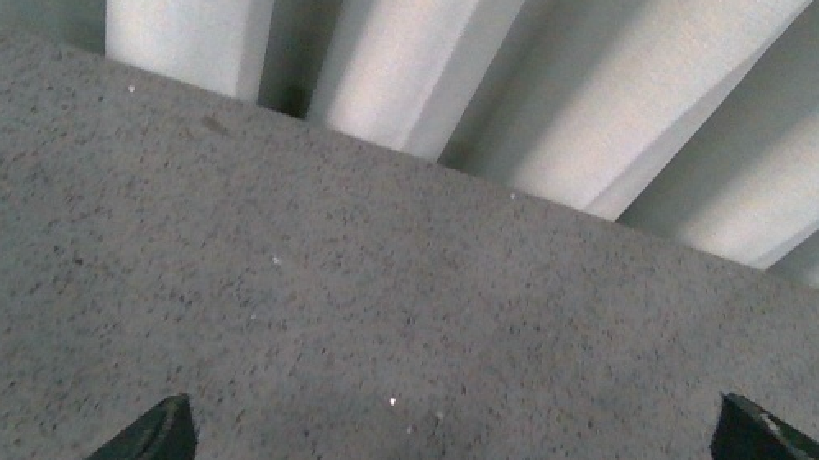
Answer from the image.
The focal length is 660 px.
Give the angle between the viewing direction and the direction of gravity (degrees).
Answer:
~50 deg
